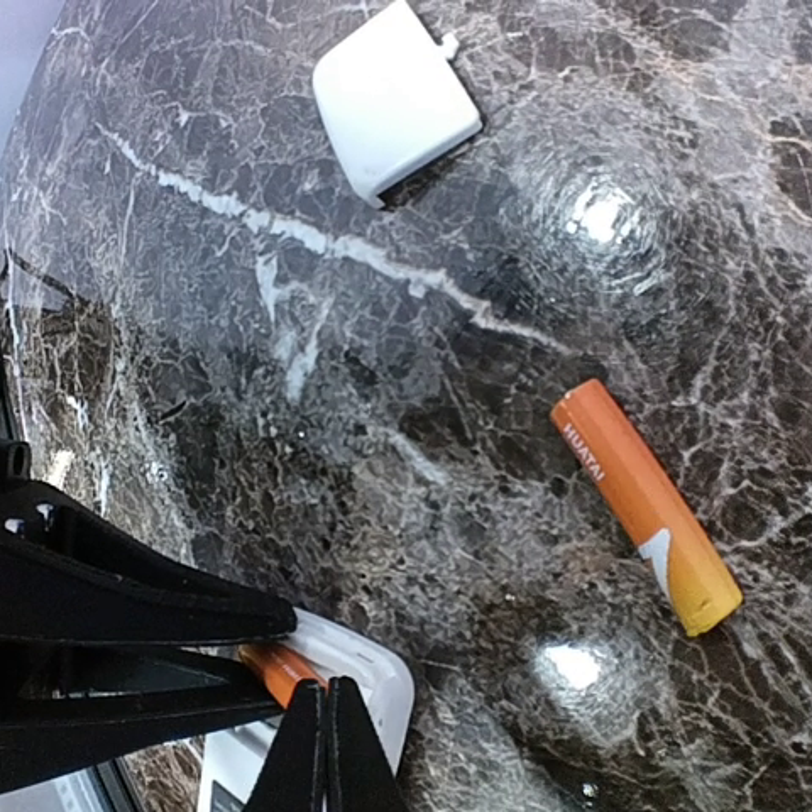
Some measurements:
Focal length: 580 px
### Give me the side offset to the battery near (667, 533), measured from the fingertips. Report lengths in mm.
49 right

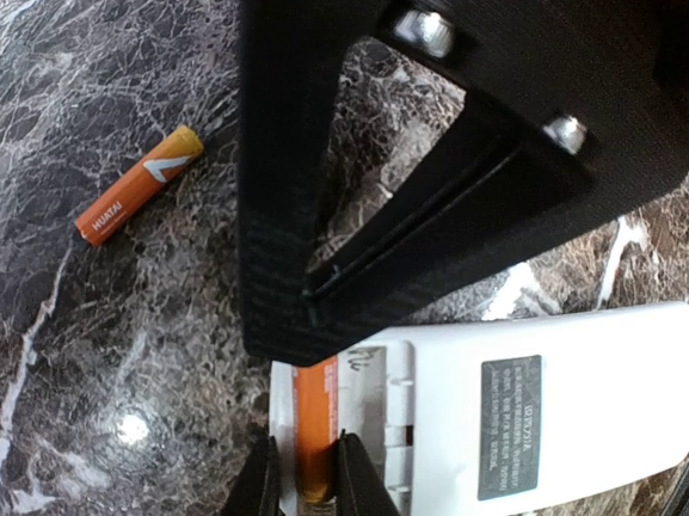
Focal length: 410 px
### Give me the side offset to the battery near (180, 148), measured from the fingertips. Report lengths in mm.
36 left

